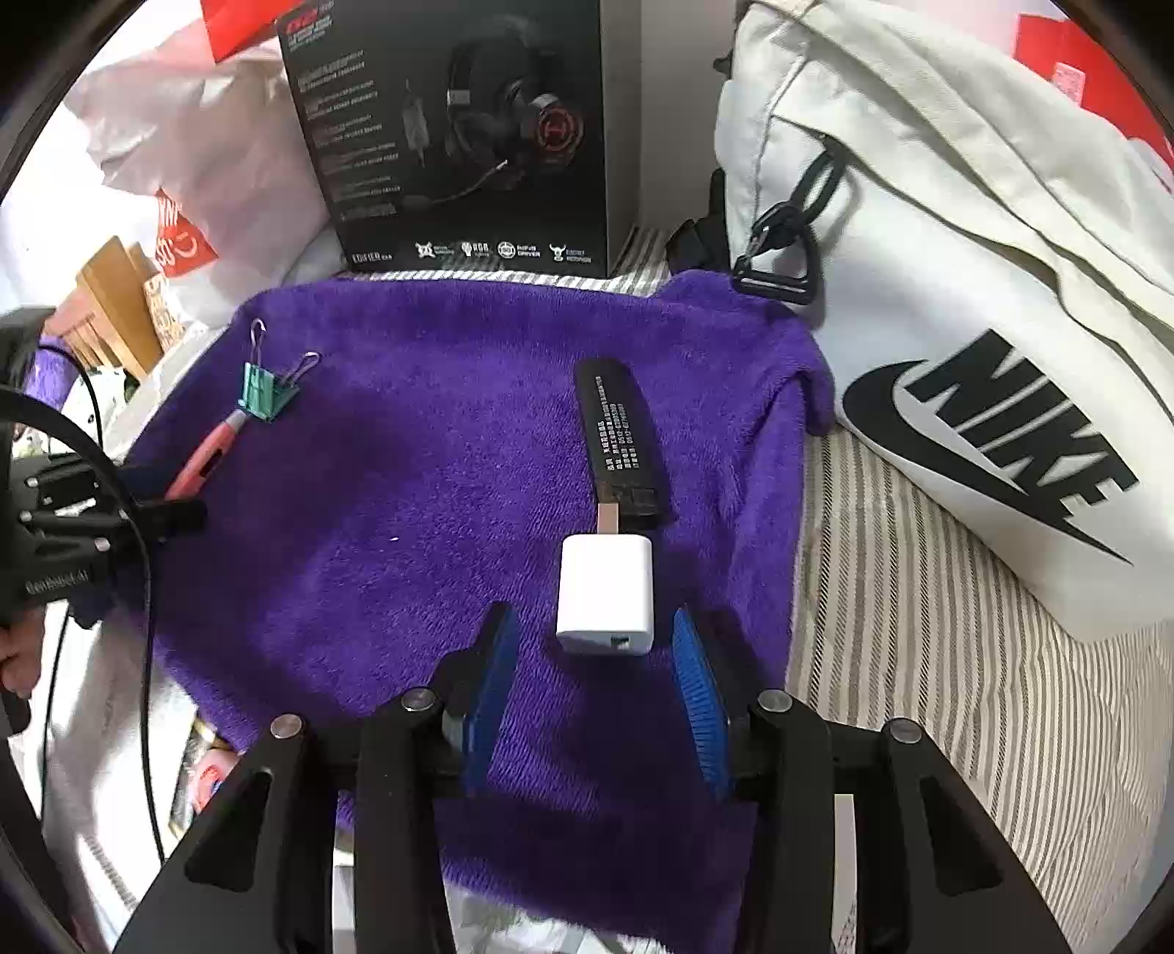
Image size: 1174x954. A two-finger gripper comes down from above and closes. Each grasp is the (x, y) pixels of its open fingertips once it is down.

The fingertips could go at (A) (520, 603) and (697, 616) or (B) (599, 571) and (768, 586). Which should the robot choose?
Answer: A

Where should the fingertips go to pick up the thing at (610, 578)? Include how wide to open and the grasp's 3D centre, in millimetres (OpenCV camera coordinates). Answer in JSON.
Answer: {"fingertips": [[531, 604], [685, 605]], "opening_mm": 47, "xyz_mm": [4, 32, 135]}

